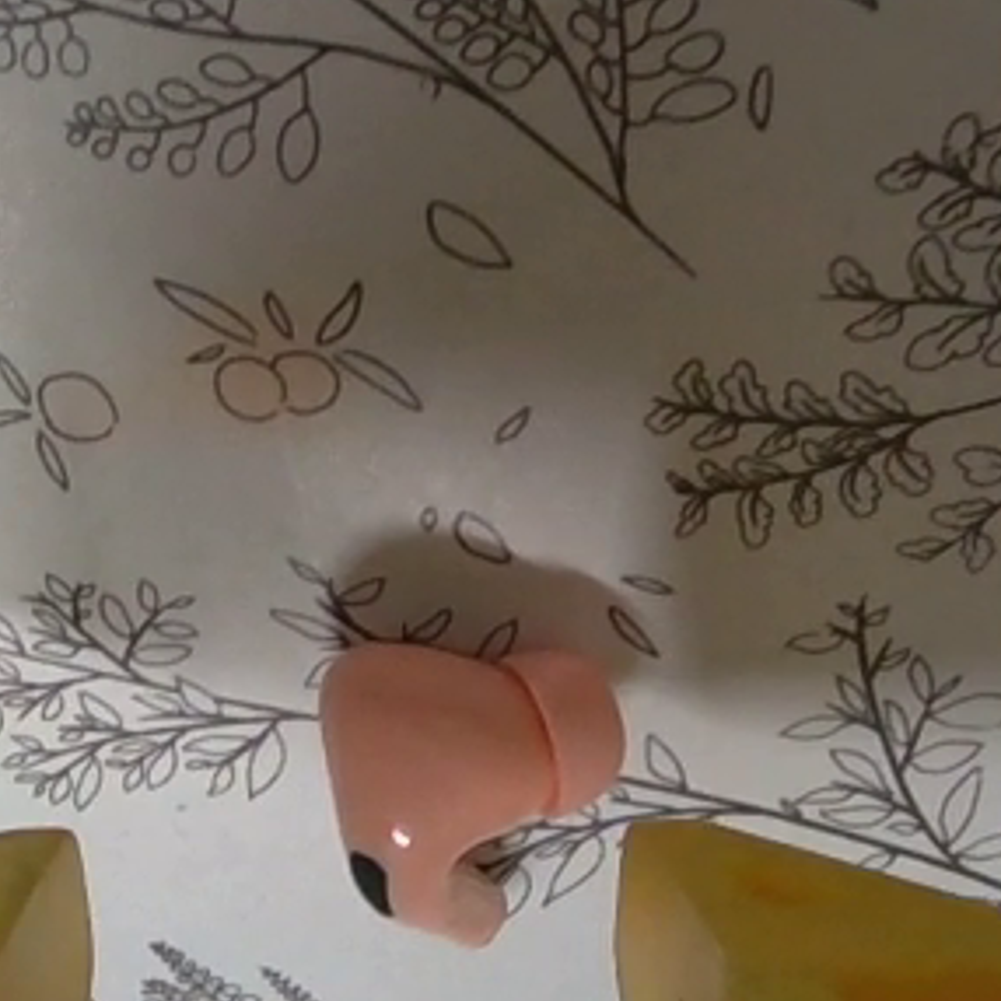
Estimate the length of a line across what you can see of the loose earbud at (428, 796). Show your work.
Physical size ≈ 2.1 cm
Edge pixels: (334, 796), (603, 796)
Size in pixels = 603 - 334 = 269 px
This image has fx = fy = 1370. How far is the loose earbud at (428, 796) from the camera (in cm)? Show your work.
Distance = focal length × physical size / size in pixels = 1370 × 2.1 / 269 = 10.7 cm
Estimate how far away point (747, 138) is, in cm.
8.5
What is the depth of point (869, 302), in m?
0.089
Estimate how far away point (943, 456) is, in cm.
9.4
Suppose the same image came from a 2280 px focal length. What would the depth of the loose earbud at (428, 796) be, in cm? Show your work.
Distance = focal length × physical size / size in pixels = 2280 × 2.1 / 269 = 17.8 cm
